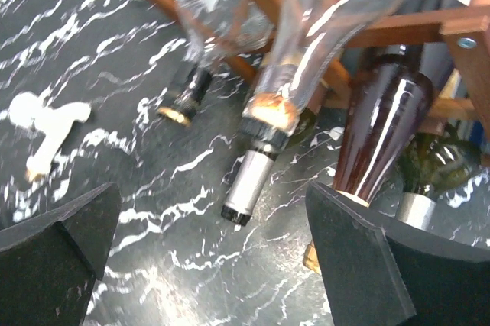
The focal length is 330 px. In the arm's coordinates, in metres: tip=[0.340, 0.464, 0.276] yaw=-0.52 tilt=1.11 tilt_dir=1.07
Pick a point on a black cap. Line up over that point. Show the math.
Black cap: pixel (239, 218)
Spot straight below the gripper: (219, 207)
Error right in the picture ≈ 0.018 m
Error up in the picture ≈ -0.010 m
Picture right, in the arm's axes = (cos(yaw), sin(yaw)) = (cos(-0.52), sin(-0.52)) = (0.868, -0.497)
Picture up, in the arm's axes = (-sin(yaw), cos(yaw)) = (0.497, 0.868)
Move = error right * picture right + error up * picture up = 0.018 * (0.868, -0.497) + (-0.010) * (0.497, 0.868) = (0.011, -0.018) m
Goal = tip + move = (0.340, 0.464) + (0.011, -0.018) = (0.351, 0.446) m
Distance to move = sqrt(0.011^2 + (-0.018)^2) = 0.021 m
Lined up to begin with (within 0.02 m)? 0.021 >= 0.02, so no
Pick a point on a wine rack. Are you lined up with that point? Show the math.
Wine rack: pixel (465, 27)
Spot straight below the gripper: (219, 207)
Error right in the picture ≈ 0.135 m
Error up in the picture ≈ 0.086 m
Picture right, in the arm's axes = (cos(yaw), sin(yaw)) = (cos(-0.52), sin(-0.52)) = (0.868, -0.497)
Picture up, in the arm's axes = (-sin(yaw), cos(yaw)) = (0.497, 0.868)
Move = error right * picture right + error up * picture up = 0.135 * (0.868, -0.497) + 0.086 * (0.497, 0.868) = (0.160, 0.008) m
Goal = tip + move = (0.340, 0.464) + (0.160, 0.008) = (0.500, 0.472) m
Distance to move = sqrt(0.160^2 + 0.008^2) = 0.160 m
Lined up (within 0.02 m)? 0.160 >= 0.02, so no
